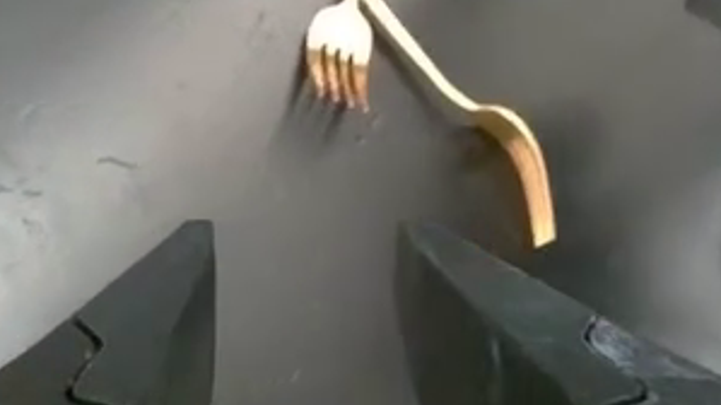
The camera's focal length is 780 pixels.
How much extra depth does pixel [657, 39] have over pixel [285, 25]?
A: 121 millimetres
B: 82 millimetres
B
Where along the depth axis is the copper fork located at [338, 61], counting from the camera?
A: 321 millimetres
B: 706 millimetres
A
Tell me the distance from the viewpoint to pixel [51, 119].
A: 406 millimetres
B: 274 millimetres
C: 603 millimetres
D: 184 millimetres
B
From this vantage point, how far off is pixel [59, 232]?
A: 131 millimetres
B: 524 millimetres
C: 262 millimetres
C
For this image, determine the depth of pixel [384, 314].
A: 138 millimetres
B: 300 millimetres
B
Tell me how far it is between the copper fork located at [338, 61] and pixel [413, 138].
A: 216 millimetres
B: 98 millimetres
C: 45 millimetres
C
